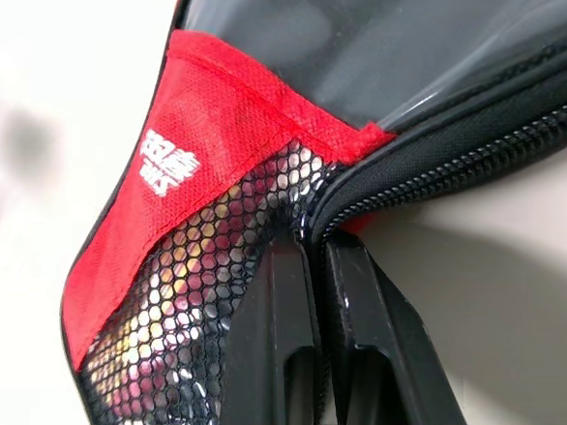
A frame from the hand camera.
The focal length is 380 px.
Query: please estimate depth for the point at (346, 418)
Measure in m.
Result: The z-distance from the camera to the point at (346, 418) is 0.065 metres.
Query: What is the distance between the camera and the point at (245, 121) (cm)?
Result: The point at (245, 121) lies at roughly 9.7 centimetres from the camera.
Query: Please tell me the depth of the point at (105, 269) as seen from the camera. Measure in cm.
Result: In camera coordinates, the point at (105, 269) has a depth of 12.9 centimetres.
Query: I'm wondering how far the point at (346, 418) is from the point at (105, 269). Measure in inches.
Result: Measured point to point, the point at (105, 269) and the point at (346, 418) are 3.8 inches apart.
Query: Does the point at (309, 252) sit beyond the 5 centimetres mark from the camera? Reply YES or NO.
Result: YES
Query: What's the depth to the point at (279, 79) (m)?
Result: In camera coordinates, the point at (279, 79) has a depth of 0.099 metres.
